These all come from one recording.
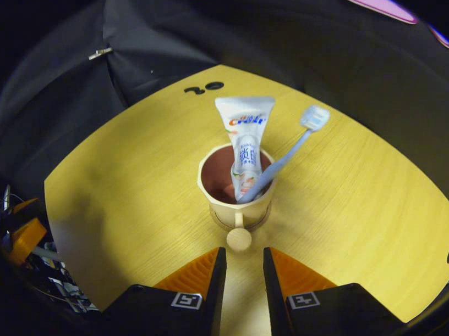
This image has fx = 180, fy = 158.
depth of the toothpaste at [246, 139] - 0.161 m
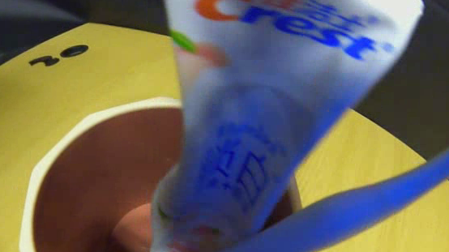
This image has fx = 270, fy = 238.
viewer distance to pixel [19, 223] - 0.162 m
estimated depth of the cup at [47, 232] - 0.057 m
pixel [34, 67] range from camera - 0.375 m
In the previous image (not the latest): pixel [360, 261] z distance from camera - 0.170 m
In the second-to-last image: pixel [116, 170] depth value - 0.330 m
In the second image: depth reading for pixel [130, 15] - 0.454 m
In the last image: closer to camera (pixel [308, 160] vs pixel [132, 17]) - pixel [308, 160]
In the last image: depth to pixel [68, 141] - 0.072 m
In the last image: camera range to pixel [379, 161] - 0.287 m
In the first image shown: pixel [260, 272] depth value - 0.195 m
